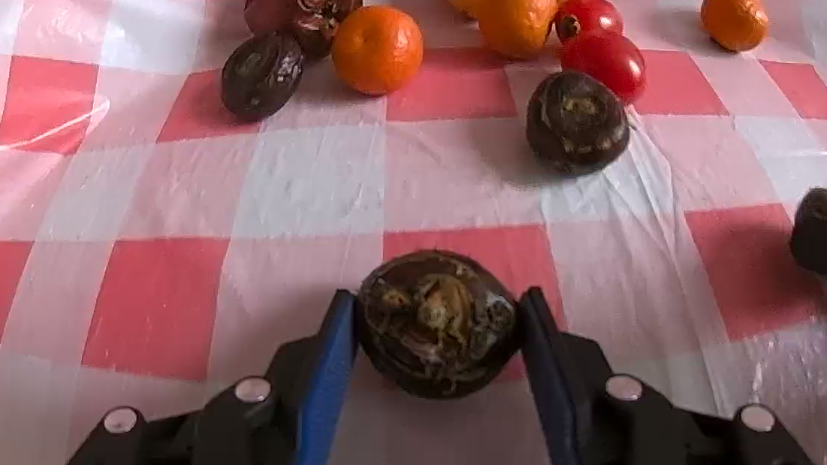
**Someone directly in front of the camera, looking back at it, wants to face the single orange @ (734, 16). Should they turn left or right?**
Left.

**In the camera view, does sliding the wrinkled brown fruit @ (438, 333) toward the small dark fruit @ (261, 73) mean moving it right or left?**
Left.

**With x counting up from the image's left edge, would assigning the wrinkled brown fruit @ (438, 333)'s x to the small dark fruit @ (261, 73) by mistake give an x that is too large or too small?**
Too large.

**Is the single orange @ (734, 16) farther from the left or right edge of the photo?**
Left.

